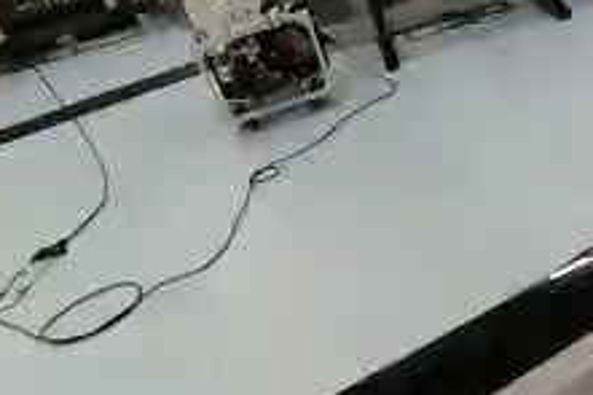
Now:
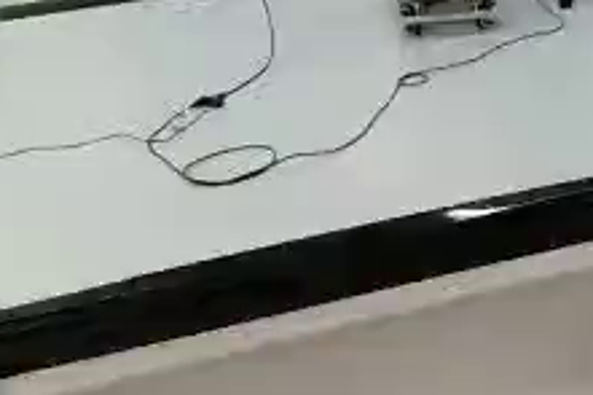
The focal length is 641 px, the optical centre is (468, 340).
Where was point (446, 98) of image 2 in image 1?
[304, 185]
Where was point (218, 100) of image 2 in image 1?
[60, 248]
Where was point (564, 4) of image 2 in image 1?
[391, 67]
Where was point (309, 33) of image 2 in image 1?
[141, 155]
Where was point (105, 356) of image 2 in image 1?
out of view
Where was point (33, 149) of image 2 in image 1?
out of view
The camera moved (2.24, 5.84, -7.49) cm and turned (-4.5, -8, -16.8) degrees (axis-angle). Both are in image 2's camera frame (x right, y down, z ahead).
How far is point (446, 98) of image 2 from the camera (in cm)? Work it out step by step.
In image 1: (304, 185)
Lens distortion: small
With the camera's turn undone = (304, 185) rotated by (4.5, 8, 16.8) degrees = (451, 107)
Shift in y = 107 - 98 = 9 px, too small to triangulate
Depth ≈ 237.9 cm
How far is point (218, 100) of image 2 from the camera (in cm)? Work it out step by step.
In image 1: (60, 248)
Lens distortion: small
With the camera's turn undone = (60, 248) rotated by (4.5, 8, 16.8) degrees = (216, 108)
Shift in y = 108 - 100 = 8 px, too small to triangulate
Depth ≈ 254.9 cm
